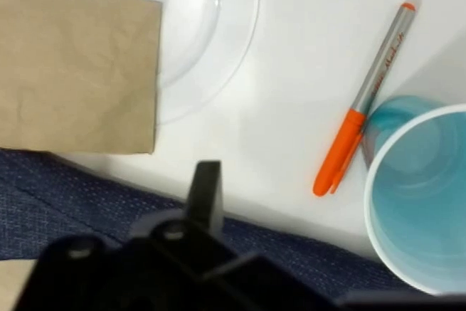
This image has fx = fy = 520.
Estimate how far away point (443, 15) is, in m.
0.34
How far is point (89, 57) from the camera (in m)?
0.34
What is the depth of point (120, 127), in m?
0.35
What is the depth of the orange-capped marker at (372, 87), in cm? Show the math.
Real size: about 14.2 cm
Endpoints: (319, 196), (413, 4)
Size in the image = sqrt((413 - 319)^2 + (196 - 4)^2) = 214 px
Depth = focal length * real size / size in the image = 520 * 14.2 / 214 = 34.5 cm
